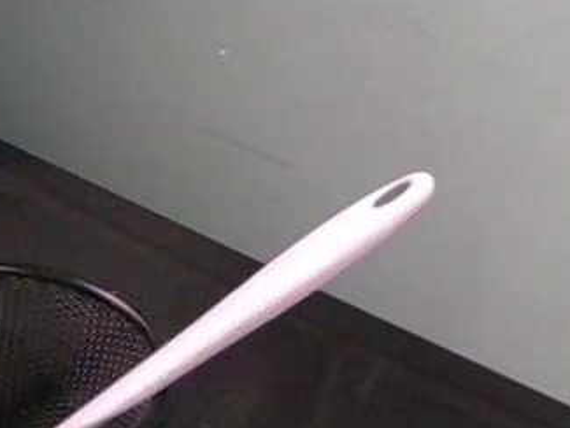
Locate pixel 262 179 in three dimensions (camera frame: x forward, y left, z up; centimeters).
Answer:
(79.3, 2.5, 3.8)

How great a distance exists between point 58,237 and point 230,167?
0.392 m

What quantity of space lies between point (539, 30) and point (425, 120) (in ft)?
0.455

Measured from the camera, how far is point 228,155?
2.617 feet

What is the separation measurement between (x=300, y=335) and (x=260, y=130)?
0.407 metres

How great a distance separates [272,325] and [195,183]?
0.443 meters

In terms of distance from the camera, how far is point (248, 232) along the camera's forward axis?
2.698ft

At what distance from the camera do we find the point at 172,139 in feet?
2.680

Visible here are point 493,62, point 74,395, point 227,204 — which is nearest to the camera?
point 74,395

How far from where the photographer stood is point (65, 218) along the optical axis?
439mm

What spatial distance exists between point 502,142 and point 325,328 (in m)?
0.361

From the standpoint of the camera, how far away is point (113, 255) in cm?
42.0

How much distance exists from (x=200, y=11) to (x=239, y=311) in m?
0.633

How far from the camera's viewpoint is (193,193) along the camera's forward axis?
2.727 feet

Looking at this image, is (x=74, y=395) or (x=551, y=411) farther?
(x=551, y=411)

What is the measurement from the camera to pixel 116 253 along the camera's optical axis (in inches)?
16.64

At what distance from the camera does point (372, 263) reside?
77.8 centimetres

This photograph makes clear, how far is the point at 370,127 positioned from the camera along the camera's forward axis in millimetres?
727

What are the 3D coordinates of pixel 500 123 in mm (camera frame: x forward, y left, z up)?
(677, -215, 90)

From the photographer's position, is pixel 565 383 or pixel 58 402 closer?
pixel 58 402

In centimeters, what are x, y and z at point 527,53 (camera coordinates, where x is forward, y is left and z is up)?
(64.8, -23.1, 15.3)

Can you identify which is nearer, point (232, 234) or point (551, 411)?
point (551, 411)

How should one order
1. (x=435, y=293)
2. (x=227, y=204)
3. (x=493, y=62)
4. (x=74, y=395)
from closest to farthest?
(x=74, y=395) → (x=493, y=62) → (x=435, y=293) → (x=227, y=204)
